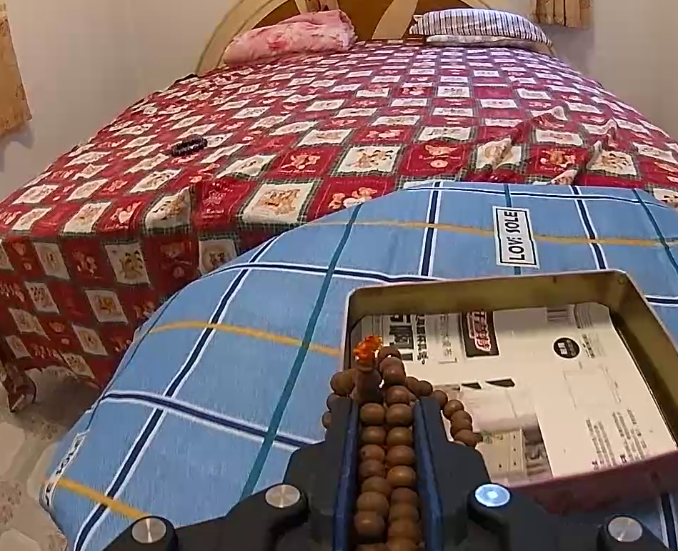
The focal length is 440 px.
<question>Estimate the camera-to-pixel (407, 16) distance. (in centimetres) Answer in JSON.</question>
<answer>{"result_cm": 199.7}</answer>
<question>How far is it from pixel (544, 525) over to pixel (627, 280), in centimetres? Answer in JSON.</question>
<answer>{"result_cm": 26.4}</answer>
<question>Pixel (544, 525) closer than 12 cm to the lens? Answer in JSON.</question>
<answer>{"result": true}</answer>
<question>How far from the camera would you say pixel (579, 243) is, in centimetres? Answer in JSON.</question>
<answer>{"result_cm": 36.3}</answer>
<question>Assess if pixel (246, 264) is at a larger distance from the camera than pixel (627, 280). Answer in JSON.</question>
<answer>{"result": true}</answer>
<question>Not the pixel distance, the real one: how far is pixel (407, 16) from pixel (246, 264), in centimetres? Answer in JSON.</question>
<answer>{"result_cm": 213.1}</answer>
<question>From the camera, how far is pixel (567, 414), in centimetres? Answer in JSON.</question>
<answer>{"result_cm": 23.3}</answer>
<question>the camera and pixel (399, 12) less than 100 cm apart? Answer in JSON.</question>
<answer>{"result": false}</answer>
